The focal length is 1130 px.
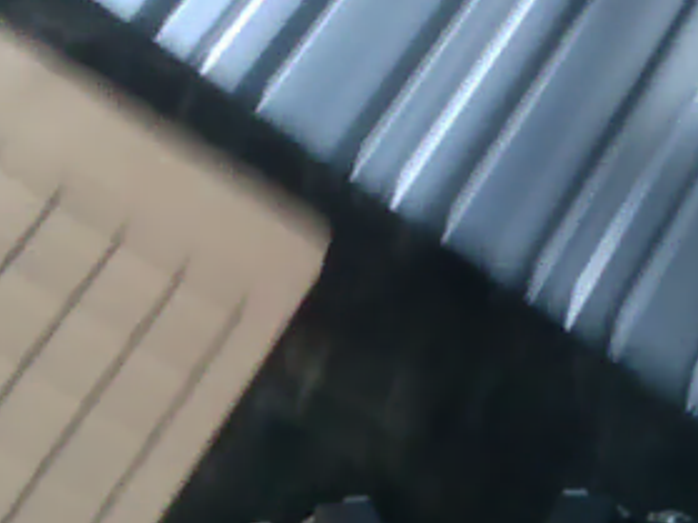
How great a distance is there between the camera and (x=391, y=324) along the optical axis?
1.276ft

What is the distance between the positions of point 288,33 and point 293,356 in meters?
0.110

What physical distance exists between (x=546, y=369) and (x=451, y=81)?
10.8 centimetres

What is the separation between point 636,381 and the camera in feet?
1.314

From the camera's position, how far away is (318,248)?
0.387 meters

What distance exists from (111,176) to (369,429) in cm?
11.9

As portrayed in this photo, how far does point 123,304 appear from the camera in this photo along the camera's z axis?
0.377 meters

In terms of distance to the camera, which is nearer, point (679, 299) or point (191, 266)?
point (191, 266)

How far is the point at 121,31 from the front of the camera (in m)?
0.381

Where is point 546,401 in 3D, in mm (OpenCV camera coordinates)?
(69, 49, 395)

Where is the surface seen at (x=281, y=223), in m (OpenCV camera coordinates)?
(-0.023, -0.013, 0.386)

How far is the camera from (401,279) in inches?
15.38

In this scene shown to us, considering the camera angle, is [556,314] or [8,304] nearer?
[8,304]

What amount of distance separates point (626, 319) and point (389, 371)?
8.9 centimetres

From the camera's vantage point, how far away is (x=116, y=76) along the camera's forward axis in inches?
14.98

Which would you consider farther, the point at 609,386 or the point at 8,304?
the point at 609,386

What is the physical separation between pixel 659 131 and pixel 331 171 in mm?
124

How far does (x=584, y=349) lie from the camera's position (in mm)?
398

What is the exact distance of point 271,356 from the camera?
383mm

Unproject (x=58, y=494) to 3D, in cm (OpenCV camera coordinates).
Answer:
(-8.9, 7.2, 37.1)

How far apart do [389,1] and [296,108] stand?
51mm
